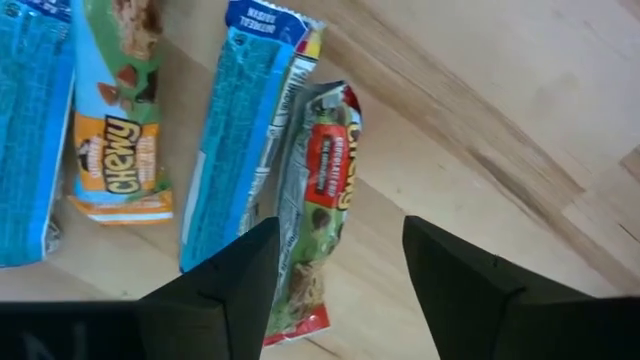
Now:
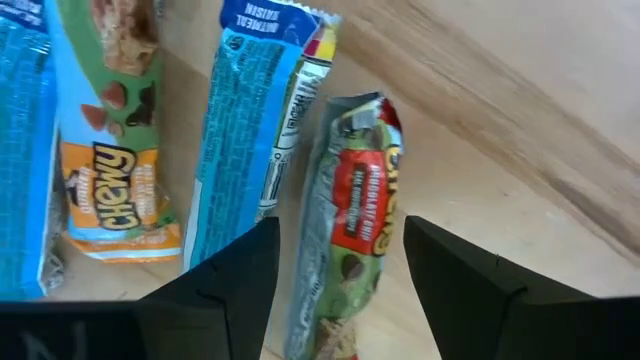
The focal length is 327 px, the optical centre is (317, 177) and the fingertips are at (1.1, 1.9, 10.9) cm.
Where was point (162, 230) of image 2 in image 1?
[157, 196]
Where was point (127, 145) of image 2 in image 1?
[135, 118]
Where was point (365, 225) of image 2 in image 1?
[331, 184]
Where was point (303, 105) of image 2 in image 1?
[294, 92]
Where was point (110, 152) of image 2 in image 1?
[120, 124]
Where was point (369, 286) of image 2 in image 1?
[334, 234]
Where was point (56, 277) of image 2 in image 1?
[54, 241]
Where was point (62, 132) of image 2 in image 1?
[77, 106]
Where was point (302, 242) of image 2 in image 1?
[280, 204]
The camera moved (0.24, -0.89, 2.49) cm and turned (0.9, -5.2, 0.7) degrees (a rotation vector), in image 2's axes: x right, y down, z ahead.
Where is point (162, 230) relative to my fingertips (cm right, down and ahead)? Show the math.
Match in image 1: (157, 196)
Lens distortion: small
With the camera's turn undone = (157, 196) rotated by (-0.9, 5.2, -0.7) degrees = (192, 202)
Shift in x = 192 - 162 = 30 px
Pixels from centre = 192 - 317 = -125 px
Depth = (focal length × move right - pixels from centre × move ahead) / shift = (327 × 0.24 - (-125) × 2.49) / 30 = (78.48 - (-311.25)) / 30 = 389.73 / 30 = 13.0 cm
Right of the camera = (x - centre x) × depth / focal length = (162 - 317) × 13.0 / 327 = -6.2 cm
Down from the camera = (y - centre y) × depth / focal length = (230 - 177) × 13.0 / 327 = 2.1 cm
From the fingertips = (right, down, depth) - fingertips = (-6.2, 2.1, 13.0) - (1.1, 1.9, 10.9) = (-7.3, 0.2, 2.1) cm
Between the fingers? no
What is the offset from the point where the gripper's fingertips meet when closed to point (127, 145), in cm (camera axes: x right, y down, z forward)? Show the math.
Match in image 1: (135, 118)
Lens distortion: small
With the camera's turn undone = (135, 118) rotated by (-0.9, 5.2, -0.7) degrees = (172, 128)
Shift in x = 172 - 127 = 45 px
Pixels from centre = 172 - 317 = -145 px
Depth = (focal length × move right - pixels from centre × move ahead) / shift = (327 × 0.24 - (-145) × 2.49) / 45 = (78.48 - (-361.05)) / 45 = 439.53 / 45 = 9.8 cm
Right of the camera = (x - centre x) × depth / focal length = (127 - 317) × 9.8 / 327 = -5.7 cm
Down from the camera = (y - centre y) × depth / focal length = (145 - 177) × 9.8 / 327 = -1.0 cm
From the fingertips = (right, down, depth) - fingertips = (-5.7, -1.0, 9.8) - (1.1, 1.9, 10.9) = (-6.8, -2.9, -1.1) cm
Between the fingers? no
